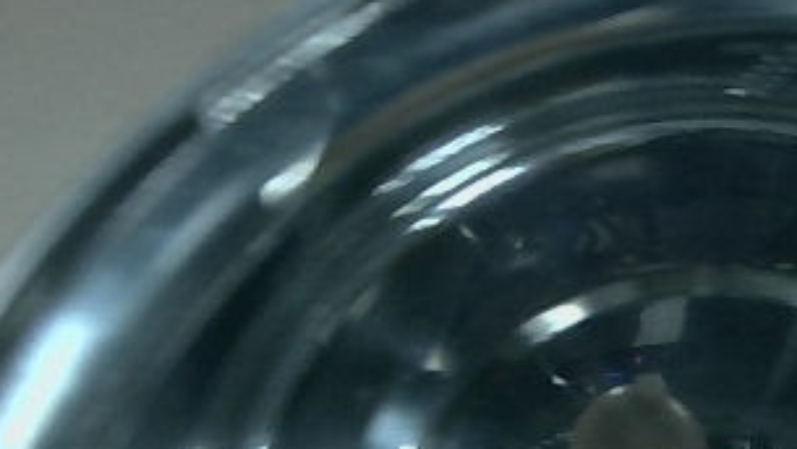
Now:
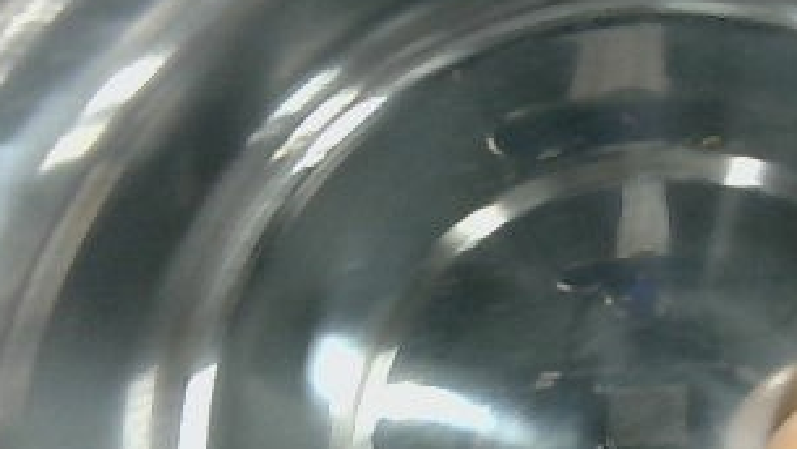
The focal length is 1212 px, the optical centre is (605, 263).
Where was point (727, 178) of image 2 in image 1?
out of view
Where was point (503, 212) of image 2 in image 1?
[583, 309]
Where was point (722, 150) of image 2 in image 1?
out of view
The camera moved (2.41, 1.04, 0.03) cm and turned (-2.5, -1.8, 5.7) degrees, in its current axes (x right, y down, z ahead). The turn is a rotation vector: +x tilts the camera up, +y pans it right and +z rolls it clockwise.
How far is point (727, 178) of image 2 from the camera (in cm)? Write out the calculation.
Same point in image 1: out of view, so can't triangulate
Estimated depth ≈ 24.3 cm
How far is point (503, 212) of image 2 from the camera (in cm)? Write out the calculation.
Same point in image 1: (583, 309)
Lens distortion: small
Without the rotation = (583, 309) rotated by (2.5, 1.8, -5.7) degrees = (623, 256)
Shift in x = 623 - 503 = 120 px
Pixels from centre = 623 - 605 = 18 px
Depth = (focal length × move right - pixels from centre × move ahead) / shift = (1212 × 2.41 - 18 × 0.03) / 120 = (2920.92 - 0.54) / 120 = 2920.38 / 120 = 24.3 cm
